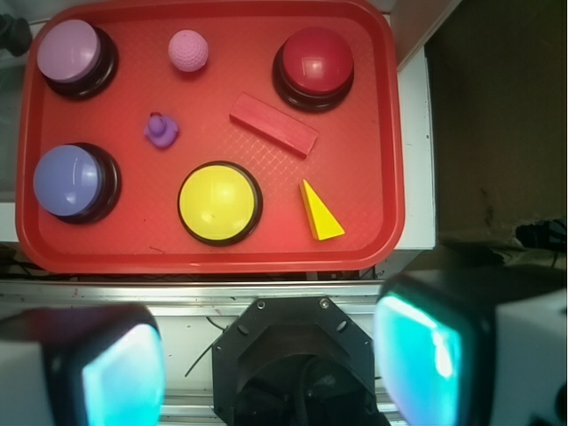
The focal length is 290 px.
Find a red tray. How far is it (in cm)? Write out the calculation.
Pixel: (373, 230)
Edge pixels: (19, 137), (400, 137)
Apparent size = 400 - 19 = 381 px
Physical size ≈ 40.2 cm
Distance from the camera = focal length · physical size / apparent size = 290 · 40.2 / 381 = 30.6 cm
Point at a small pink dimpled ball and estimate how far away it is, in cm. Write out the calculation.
Pixel: (187, 50)
Edge pixels: (188, 29), (188, 72)
Apparent size = 72 - 29 = 43 px
Physical size ≈ 4.0 cm
Distance from the camera = focal length · physical size / apparent size = 290 · 4.0 / 43 = 27.0 cm
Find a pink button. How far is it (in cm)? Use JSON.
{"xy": [74, 56], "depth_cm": 27.7}
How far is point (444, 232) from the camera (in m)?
0.32
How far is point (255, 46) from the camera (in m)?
0.32
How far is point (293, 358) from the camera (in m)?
0.21
